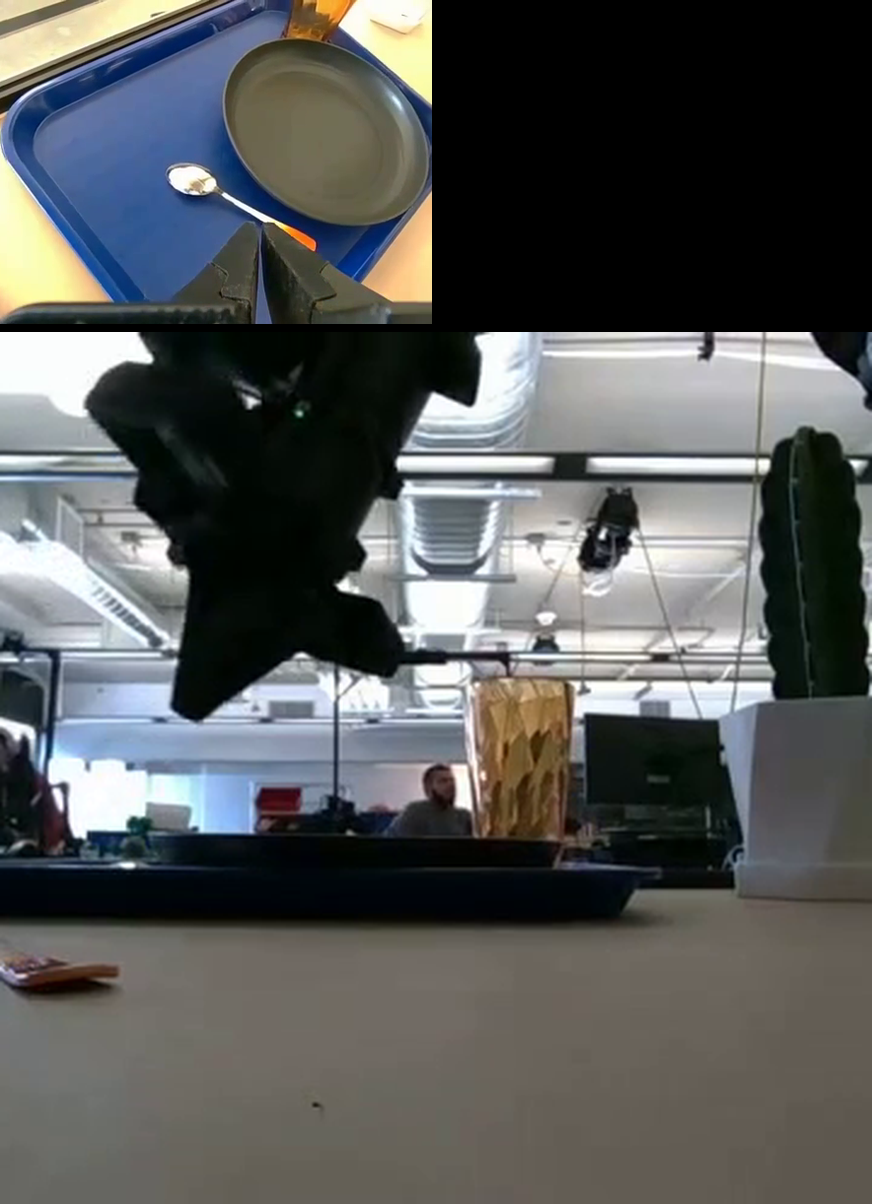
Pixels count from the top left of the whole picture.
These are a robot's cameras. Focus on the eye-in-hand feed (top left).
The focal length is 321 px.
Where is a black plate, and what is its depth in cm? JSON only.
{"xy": [327, 133], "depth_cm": 37.9}
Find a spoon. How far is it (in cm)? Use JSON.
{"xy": [193, 182], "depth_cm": 32.7}
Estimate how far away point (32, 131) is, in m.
0.32
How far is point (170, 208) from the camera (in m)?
0.32
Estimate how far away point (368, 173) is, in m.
0.36
